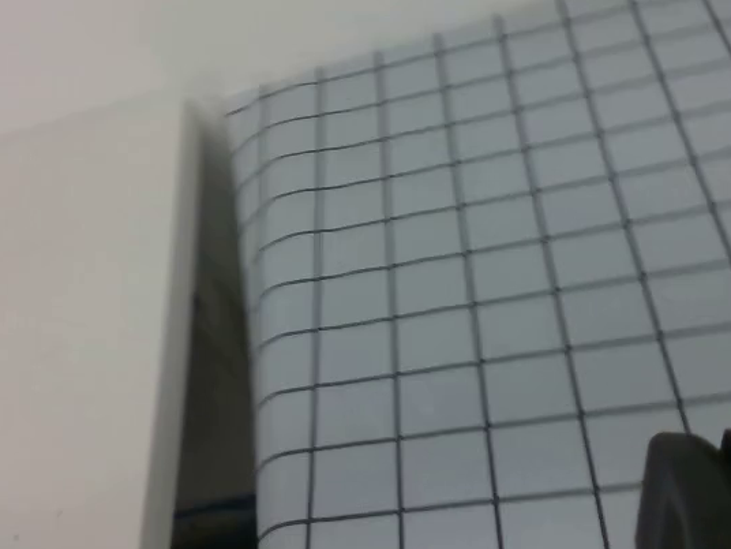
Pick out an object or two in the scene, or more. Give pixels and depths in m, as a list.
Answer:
- white ledge (64, 357): 0.548 m

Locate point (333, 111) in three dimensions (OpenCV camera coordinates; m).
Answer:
(-0.025, -0.129, 0.658)

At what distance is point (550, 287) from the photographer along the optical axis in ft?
1.615

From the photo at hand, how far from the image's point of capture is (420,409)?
0.467 meters

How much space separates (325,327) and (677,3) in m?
0.357

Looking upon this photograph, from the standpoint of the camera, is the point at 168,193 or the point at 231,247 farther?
the point at 231,247

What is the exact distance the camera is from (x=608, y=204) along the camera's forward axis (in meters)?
0.517

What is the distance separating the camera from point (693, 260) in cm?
47.4

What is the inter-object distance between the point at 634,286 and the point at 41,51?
1.548 feet

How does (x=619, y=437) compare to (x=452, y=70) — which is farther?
(x=452, y=70)

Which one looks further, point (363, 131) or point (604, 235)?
point (363, 131)

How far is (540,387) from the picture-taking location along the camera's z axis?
453mm

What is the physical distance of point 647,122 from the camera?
0.550 meters

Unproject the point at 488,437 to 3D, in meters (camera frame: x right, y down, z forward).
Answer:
(0.066, 0.088, 0.444)

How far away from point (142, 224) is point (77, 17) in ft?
0.536

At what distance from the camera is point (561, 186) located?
0.539 meters

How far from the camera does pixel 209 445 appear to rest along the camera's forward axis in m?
0.676

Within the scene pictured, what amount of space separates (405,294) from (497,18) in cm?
26.1
